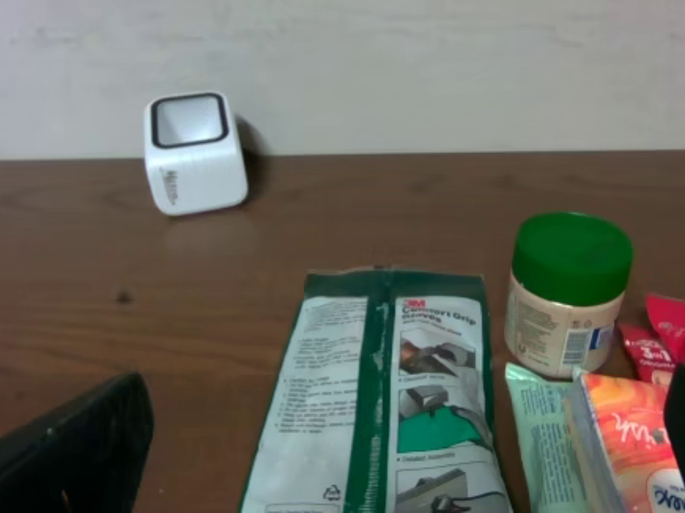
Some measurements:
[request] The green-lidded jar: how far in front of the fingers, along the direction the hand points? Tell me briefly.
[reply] Still 171 mm.
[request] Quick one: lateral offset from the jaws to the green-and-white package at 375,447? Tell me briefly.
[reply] For the green-and-white package at 375,447: 13 mm left.
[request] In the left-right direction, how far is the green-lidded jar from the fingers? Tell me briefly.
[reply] 91 mm right.
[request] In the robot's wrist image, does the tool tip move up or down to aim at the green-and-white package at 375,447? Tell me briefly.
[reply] Looks like down.
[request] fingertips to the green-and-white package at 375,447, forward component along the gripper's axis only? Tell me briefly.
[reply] Still 118 mm.
